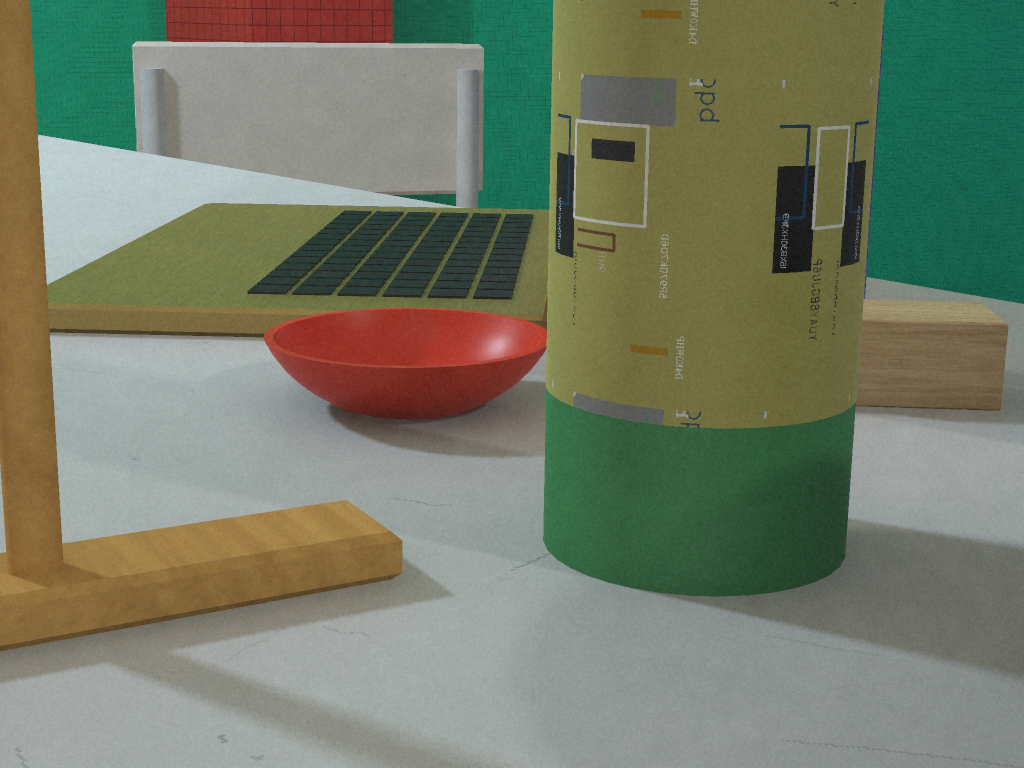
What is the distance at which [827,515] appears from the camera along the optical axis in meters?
0.360

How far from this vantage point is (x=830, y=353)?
0.348 metres

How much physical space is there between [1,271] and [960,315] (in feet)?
1.097

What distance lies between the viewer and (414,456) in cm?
45.7

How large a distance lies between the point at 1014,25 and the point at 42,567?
13.500 feet

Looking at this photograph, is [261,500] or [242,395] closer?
[261,500]

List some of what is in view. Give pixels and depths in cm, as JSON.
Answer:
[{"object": "laptop", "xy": [307, 268], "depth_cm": 70.1}, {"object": "bowl", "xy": [407, 348], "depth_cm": 55.2}]

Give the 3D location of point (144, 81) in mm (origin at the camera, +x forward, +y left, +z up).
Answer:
(1773, 425, 350)

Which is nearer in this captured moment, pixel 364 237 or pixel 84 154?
pixel 364 237

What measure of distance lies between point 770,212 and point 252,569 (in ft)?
0.452

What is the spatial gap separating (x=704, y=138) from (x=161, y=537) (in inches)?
5.95

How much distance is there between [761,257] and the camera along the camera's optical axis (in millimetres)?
333

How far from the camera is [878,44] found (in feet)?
1.129

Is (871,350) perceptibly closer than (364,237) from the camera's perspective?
Yes

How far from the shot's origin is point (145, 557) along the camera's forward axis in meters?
0.337

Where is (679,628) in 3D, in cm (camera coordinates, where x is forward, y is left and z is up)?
(33.3, -3.6, -5.3)

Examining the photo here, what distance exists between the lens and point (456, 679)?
307 millimetres

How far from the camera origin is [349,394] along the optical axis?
1.579 feet
